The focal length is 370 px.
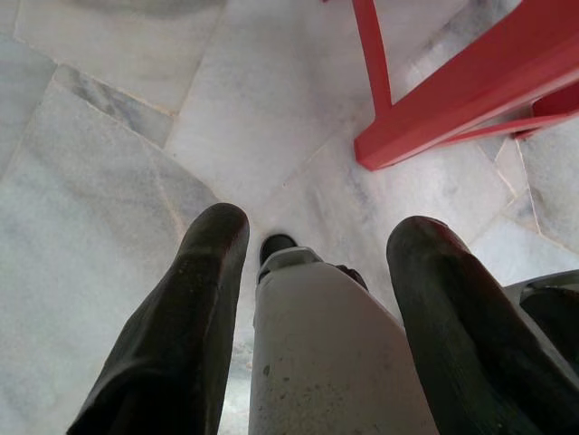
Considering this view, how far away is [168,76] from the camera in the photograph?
60.1 cm

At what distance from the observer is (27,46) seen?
0.58 m

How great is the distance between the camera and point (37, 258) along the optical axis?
0.60 meters

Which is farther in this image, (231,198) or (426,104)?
(231,198)

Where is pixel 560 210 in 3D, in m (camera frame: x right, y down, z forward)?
(0.503, -0.012, 0.681)

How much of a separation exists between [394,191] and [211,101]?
0.35 m

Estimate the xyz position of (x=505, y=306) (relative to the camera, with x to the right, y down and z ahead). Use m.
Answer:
(0.038, 0.016, 0.064)

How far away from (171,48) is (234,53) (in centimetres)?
10.2

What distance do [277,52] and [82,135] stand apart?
13.58 inches

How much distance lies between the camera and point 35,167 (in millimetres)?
593

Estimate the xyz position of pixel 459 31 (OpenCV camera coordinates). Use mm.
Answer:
(299, -328, 647)

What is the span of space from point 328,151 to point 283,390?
21.42 inches

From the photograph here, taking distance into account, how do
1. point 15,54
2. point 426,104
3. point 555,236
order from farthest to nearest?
point 555,236 > point 15,54 > point 426,104

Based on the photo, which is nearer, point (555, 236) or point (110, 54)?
point (110, 54)

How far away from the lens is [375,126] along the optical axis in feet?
1.76

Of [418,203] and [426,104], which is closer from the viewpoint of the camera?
[426,104]

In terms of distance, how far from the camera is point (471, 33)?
25.60 inches

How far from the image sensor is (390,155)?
1.763ft

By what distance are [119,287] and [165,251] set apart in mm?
95

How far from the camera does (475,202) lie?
66.0 cm

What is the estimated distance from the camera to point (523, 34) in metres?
0.28

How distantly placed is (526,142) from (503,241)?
0.18 metres

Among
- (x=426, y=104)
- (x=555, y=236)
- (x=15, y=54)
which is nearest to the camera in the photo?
(x=426, y=104)
